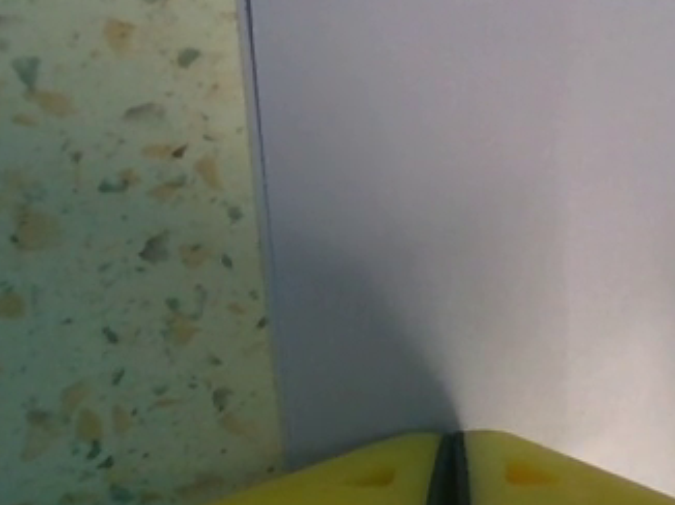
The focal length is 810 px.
**Question:** what is distance of the spot at pixel <450, 408> to the camera
In cm, please.
**Answer:** 9.3

**Question:** Checking: how far is the spot at pixel <243, 40> from my camera right now in cm?
**Answer:** 7.3

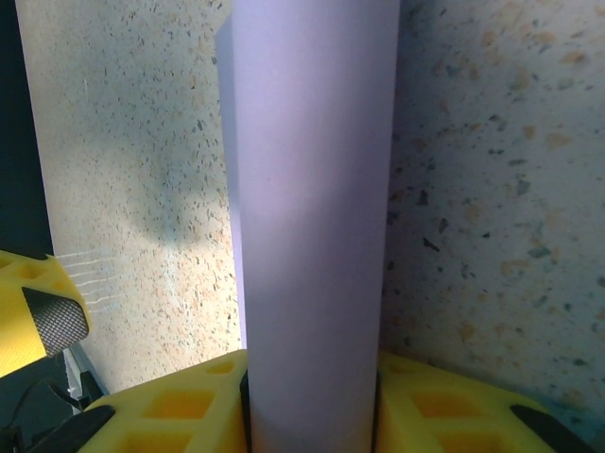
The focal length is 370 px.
**Question:** what is distance of the spot at pixel <103, 210> to the camera
In cm, please.
**Answer:** 29.6

**Question:** Checking: how far is the spot at pixel <497, 347> from my camera right now in cm?
**Answer:** 7.2

